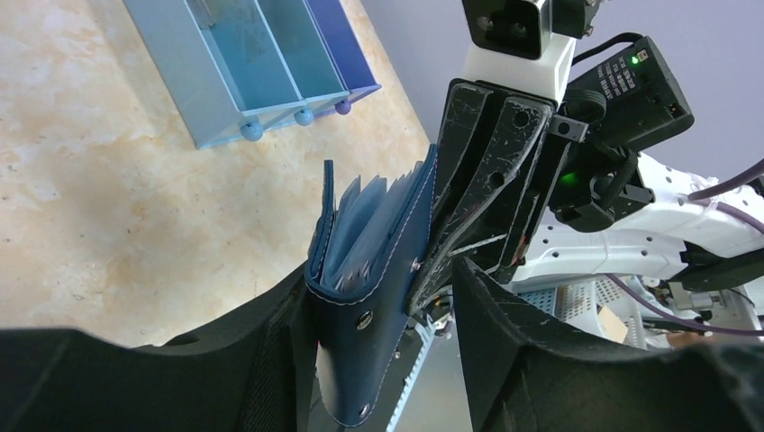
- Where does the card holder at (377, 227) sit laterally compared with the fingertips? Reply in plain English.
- The left/right displacement of the card holder relative to the tool tip is 3 millimetres to the left.
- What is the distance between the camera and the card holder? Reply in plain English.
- The distance between the camera and the card holder comes out to 129 millimetres.
